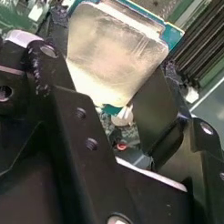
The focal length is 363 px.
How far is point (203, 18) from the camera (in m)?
0.256
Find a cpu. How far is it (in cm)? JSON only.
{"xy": [116, 43], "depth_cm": 14.4}
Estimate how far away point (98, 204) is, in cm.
6.4
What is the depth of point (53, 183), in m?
0.073
